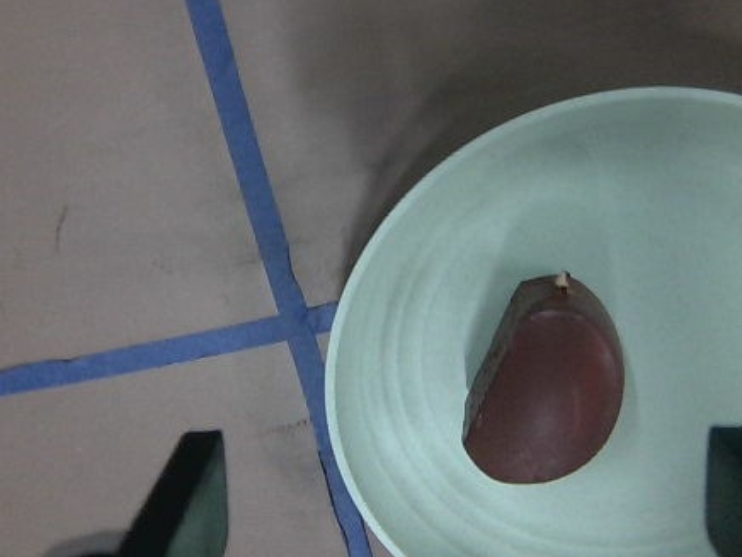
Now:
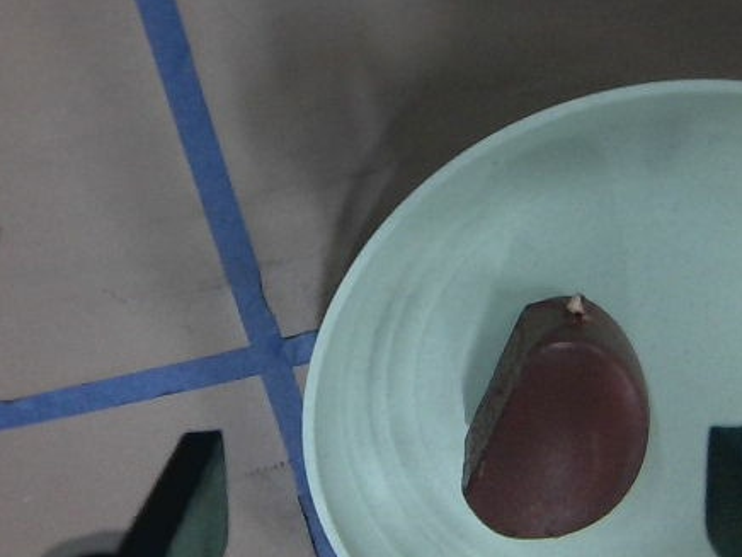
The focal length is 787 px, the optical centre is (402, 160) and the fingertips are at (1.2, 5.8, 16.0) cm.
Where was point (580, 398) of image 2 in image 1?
[564, 360]
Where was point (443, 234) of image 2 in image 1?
[448, 218]
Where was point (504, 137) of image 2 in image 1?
[501, 132]
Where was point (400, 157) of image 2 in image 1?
[414, 150]
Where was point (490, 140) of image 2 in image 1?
[489, 135]
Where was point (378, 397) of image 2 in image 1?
[390, 362]
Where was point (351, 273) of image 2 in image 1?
[366, 252]
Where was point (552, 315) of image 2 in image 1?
[541, 289]
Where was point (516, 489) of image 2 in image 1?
[508, 439]
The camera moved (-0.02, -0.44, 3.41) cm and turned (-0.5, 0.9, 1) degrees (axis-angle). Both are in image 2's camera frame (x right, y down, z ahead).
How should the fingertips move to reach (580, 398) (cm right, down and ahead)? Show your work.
Match in image 1: (564, 360)
Lens distortion: small
With the camera's turn undone = (564, 360) rotated by (0.5, -0.9, -1) degrees = (554, 349)
Parallax in y = 349 - 398 = -49 px
Pixels from centre = 349 - 160 = 189 px
Depth = (focal length * move down - pixels from centre * move ahead) / parallax = (787 * (-0.44) - 189 * 3.41) / (-49) = (-346.28 - 644.49) / (-49) = -990.77 / (-49) = 20.2 cm
Right of the camera = (x - centre x) * depth / focal length = (580 - 402) * 20.2 / 787 = 4.6 cm
Down from the camera = (y - centre y) * depth / focal length = (398 - 160) * 20.2 / 787 = 6.1 cm
Offset = (right, down, depth) - fingertips = (4.6, 6.1, 20.2) - (1.2, 5.8, 16.0) = (3.4, 0.3, 4.2) cm
Between the fingers? no
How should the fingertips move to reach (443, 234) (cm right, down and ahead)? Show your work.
Match in image 1: (448, 218)
Lens distortion: small
With the camera's turn undone = (448, 218) rotated by (0.5, -0.9, -1) degrees = (437, 210)
Parallax in y = 210 - 234 = -24 px
Pixels from centre = 210 - 160 = 50 px
Depth = (focal length * move down - pixels from centre * move ahead) / parallax = (787 * (-0.44) - 50 * 3.41) / (-24) = (-346.28 - 170.5) / (-24) = -516.78 / (-24) = 21.5 cm
Right of the camera = (x - centre x) * depth / focal length = (443 - 402) * 21.5 / 787 = 1.1 cm
Down from the camera = (y - centre y) * depth / focal length = (234 - 160) * 21.5 / 787 = 2.0 cm
Offset = (right, down, depth) - fingertips = (1.1, 2.0, 21.5) - (1.2, 5.8, 16.0) = (-0.1, -3.8, 5.5) cm
Between the fingers? no
